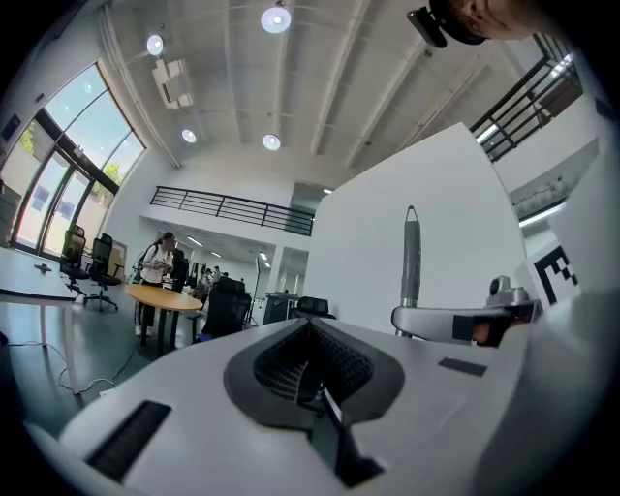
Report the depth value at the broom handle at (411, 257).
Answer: 24.9 centimeters
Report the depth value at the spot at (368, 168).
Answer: 566.7 centimeters
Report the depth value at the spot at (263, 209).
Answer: 466.9 centimeters
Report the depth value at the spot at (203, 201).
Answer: 434.0 centimeters
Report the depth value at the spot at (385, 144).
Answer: 444.1 centimeters
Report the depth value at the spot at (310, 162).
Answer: 553.4 centimeters
